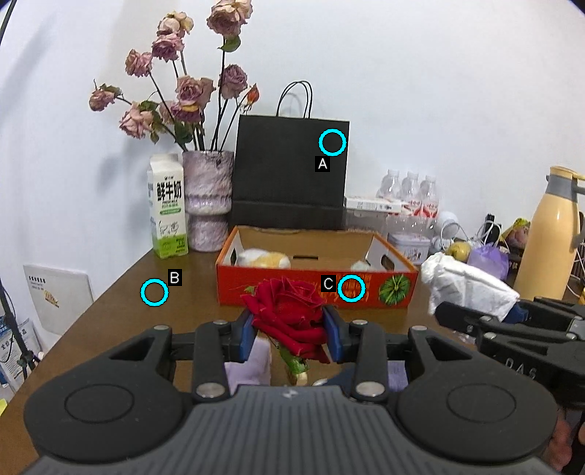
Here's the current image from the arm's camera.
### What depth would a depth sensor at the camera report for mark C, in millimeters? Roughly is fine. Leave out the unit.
420

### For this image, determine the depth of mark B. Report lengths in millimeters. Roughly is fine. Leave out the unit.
434

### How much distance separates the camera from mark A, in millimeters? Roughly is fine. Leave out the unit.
572

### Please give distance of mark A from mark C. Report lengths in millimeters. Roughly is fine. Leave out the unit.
333

